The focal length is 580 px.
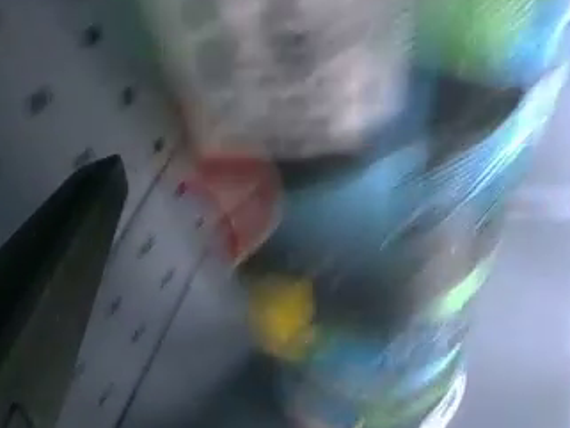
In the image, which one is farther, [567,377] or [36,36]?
[567,377]

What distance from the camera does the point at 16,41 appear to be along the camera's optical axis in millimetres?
136

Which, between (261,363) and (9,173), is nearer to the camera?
(9,173)

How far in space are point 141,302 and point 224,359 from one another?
0.040 m

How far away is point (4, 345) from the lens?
79 mm

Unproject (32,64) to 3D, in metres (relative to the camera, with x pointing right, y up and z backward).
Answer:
(-0.060, 0.036, -0.141)

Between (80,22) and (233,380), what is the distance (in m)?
0.134

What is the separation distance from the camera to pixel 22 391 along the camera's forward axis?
8.2 cm

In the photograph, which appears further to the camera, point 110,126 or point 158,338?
point 158,338

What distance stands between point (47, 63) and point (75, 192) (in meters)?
0.054

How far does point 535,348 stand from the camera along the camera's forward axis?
0.693 feet

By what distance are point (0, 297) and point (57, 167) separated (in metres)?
0.075

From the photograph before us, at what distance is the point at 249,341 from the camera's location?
0.228m

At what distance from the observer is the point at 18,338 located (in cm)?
8.1

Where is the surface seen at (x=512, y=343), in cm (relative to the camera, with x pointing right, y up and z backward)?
(8.4, -4.8, -21.4)

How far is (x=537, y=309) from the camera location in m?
0.220

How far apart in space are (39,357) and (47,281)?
0.011m

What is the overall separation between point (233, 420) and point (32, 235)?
13.6 centimetres

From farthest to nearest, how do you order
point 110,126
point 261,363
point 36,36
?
1. point 261,363
2. point 110,126
3. point 36,36

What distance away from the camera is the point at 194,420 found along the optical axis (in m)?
0.213

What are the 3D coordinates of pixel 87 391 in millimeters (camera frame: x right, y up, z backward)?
(-63, -57, -190)

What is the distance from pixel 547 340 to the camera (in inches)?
8.36

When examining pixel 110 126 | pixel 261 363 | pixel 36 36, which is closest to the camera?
pixel 36 36
